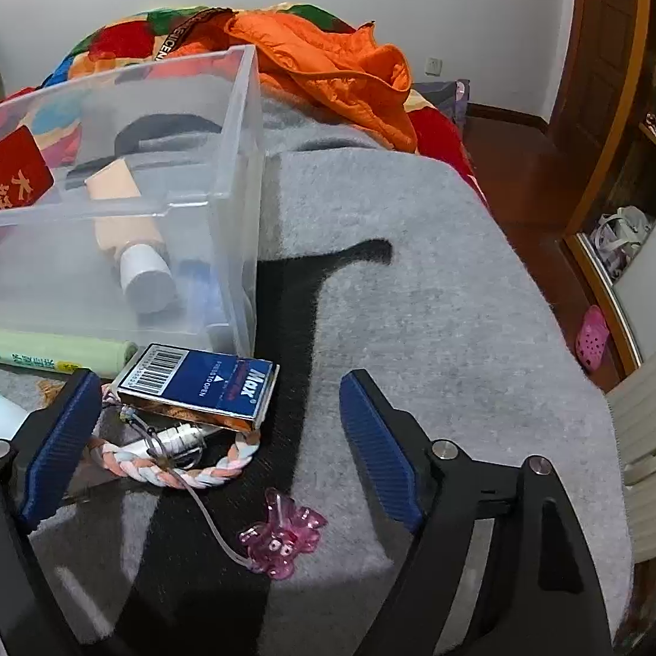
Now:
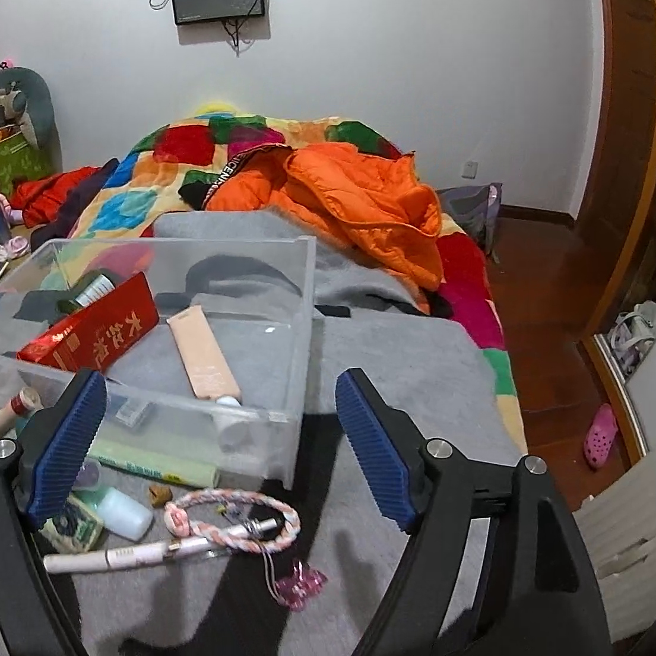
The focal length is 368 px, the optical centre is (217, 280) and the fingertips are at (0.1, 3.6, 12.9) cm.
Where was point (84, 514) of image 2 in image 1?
out of view
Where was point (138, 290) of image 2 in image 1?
[23, 144]
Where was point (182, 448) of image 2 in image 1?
[82, 323]
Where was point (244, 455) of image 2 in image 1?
[171, 325]
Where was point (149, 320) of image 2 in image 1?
[41, 179]
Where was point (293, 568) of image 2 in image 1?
[266, 507]
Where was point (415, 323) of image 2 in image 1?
[395, 157]
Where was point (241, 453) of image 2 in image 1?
[166, 323]
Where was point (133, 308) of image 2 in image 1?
[19, 166]
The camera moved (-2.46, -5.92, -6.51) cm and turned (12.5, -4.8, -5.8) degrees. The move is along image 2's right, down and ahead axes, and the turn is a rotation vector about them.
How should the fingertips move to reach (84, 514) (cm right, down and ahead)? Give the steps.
In image 1: out of view, so can't triangulate
Depth ≈ 16.1 cm
Right of the camera ≈ -7.3 cm
Down from the camera ≈ 12.7 cm
Offset = (right, down, depth) - fingertips = (-7.3, 12.7, 16.1) - (0.1, 3.6, 12.9) = (-7.4, 9.1, 3.2) cm
Between the fingers? no
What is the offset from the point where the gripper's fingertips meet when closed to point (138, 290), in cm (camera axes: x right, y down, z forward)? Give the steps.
In image 1: (23, 144)
Lens distortion: too large to triangulate
Depth ≈ 29.9 cm
Right of the camera = (x - centre x) × depth / focal length = (138 - 217) × 29.9 / 368 = -6.4 cm
Down from the camera = (y - centre y) × depth / focal length = (290 - 280) × 29.9 / 368 = 0.8 cm
Offset = (right, down, depth) - fingertips = (-6.4, 0.8, 29.9) - (0.1, 3.6, 12.9) = (-6.5, -2.8, 17.0) cm
Between the fingers? no
